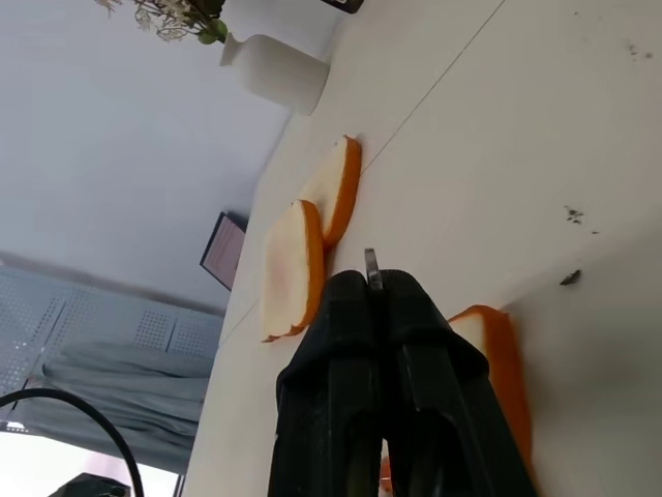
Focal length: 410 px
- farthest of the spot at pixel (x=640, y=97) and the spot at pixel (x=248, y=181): the spot at pixel (x=248, y=181)
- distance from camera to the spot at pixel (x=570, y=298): 109 millimeters
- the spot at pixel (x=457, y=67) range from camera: 212 millimeters
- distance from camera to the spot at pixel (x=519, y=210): 138 millimeters
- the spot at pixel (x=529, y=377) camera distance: 112 millimeters
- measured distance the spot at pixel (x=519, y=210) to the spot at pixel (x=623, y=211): 36 millimeters
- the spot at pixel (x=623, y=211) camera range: 103 millimeters
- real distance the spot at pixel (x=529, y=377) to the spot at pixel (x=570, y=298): 24 millimeters
